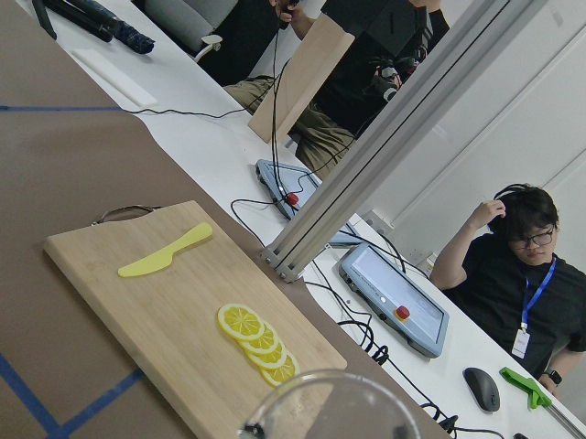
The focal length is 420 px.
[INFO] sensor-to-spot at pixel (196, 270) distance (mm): 536
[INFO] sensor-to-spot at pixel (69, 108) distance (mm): 657
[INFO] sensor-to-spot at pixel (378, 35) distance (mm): 1110
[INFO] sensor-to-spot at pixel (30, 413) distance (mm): 333
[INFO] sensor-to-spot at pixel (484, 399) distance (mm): 941
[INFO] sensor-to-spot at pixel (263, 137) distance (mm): 1315
